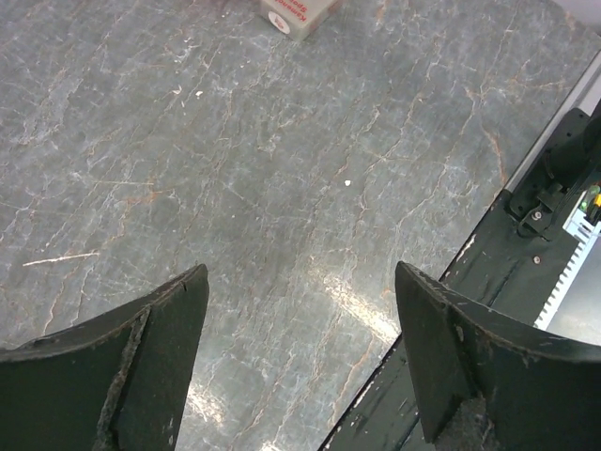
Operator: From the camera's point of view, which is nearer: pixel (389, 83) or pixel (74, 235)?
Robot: It looks like pixel (74, 235) is nearer.
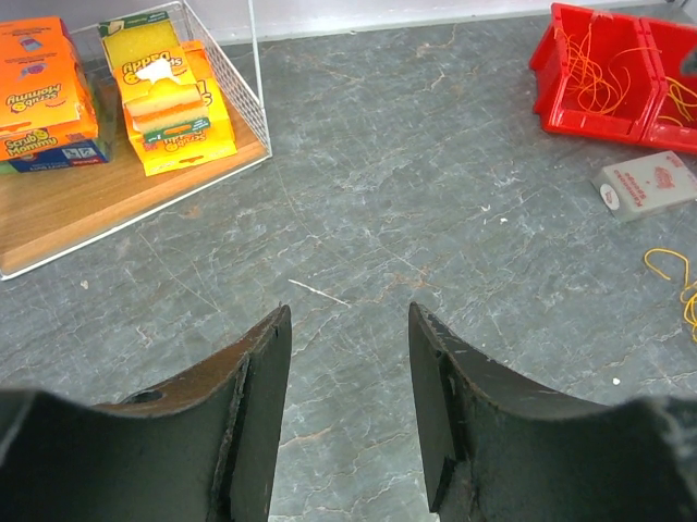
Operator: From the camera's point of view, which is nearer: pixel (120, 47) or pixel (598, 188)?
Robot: It looks like pixel (120, 47) is nearer.
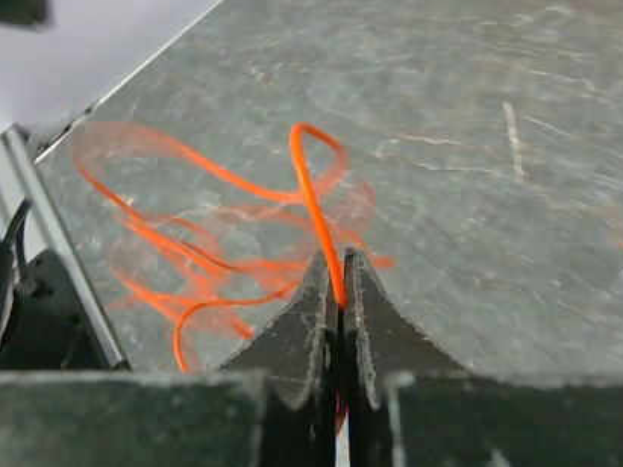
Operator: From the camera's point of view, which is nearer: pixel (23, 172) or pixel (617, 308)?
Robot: It looks like pixel (617, 308) is nearer.
